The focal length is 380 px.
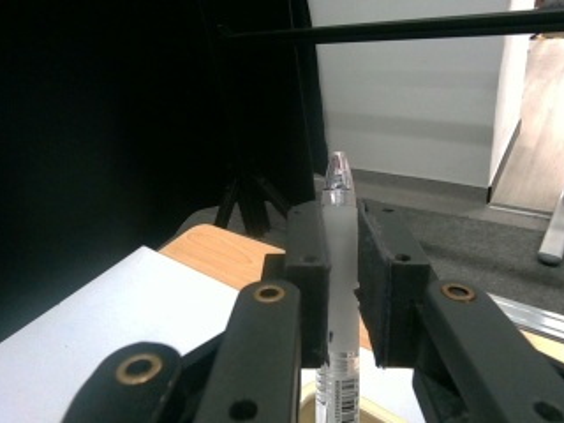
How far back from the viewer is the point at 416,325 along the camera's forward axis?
74mm

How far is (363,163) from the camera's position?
181.7 cm

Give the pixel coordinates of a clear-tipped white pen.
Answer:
(339, 265)

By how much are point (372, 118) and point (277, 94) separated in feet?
1.841

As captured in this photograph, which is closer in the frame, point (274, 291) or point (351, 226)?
point (274, 291)

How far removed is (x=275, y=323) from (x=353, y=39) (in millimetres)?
989

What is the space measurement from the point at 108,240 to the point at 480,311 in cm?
105.1

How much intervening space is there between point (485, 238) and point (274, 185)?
0.822 m

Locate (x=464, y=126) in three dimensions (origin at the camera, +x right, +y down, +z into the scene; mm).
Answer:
(707, -331, 1436)

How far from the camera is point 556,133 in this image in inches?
76.16

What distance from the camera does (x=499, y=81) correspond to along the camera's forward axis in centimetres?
129.5

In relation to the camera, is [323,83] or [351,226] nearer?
[351,226]

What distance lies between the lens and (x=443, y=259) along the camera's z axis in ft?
4.344

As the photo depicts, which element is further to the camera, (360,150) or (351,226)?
(360,150)

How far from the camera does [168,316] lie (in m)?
0.420

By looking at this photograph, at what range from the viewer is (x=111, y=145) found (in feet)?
3.149

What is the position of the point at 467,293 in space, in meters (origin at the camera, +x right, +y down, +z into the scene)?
(0.034, 0.015, 0.068)

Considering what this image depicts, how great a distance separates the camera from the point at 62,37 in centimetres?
81.5
